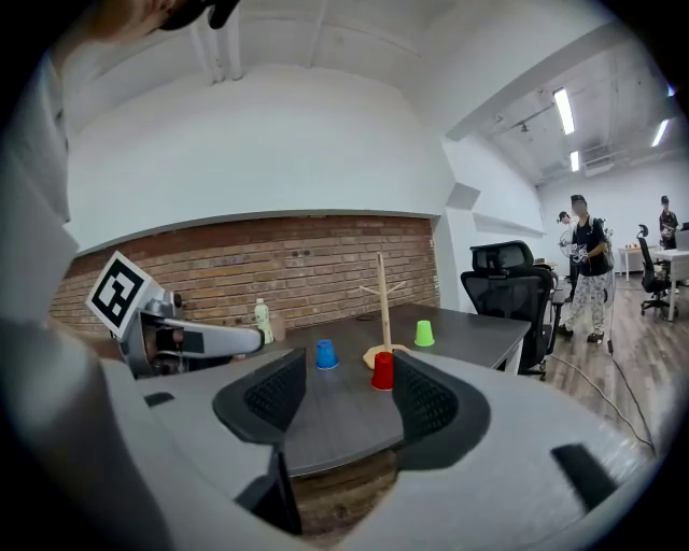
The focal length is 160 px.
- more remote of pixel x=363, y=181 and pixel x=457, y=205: Pixel x=457, y=205.
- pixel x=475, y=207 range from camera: 54 in.
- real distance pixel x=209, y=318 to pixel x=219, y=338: 39 in.
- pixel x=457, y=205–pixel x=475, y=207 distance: 18 in.
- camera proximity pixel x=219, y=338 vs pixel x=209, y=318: Pixel x=219, y=338.
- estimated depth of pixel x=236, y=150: 29 in.
